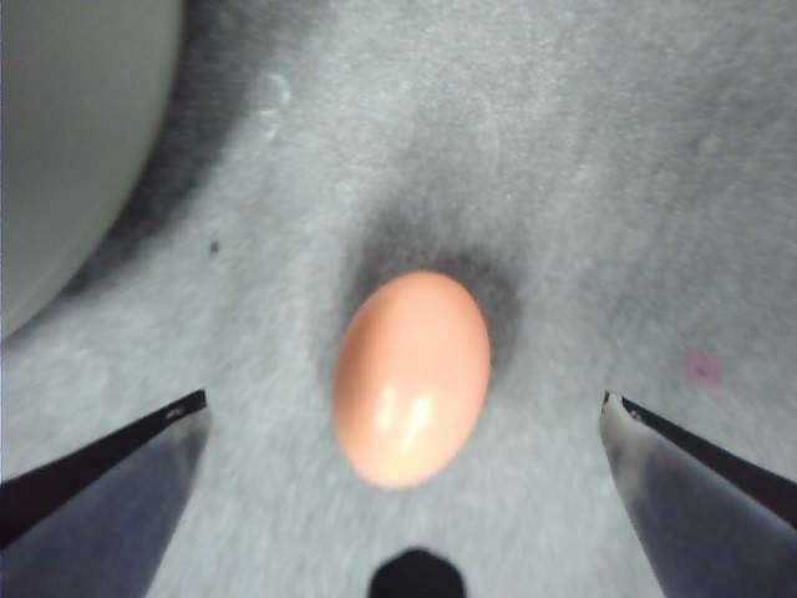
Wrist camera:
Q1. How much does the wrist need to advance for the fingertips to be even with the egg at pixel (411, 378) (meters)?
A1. 0.015 m

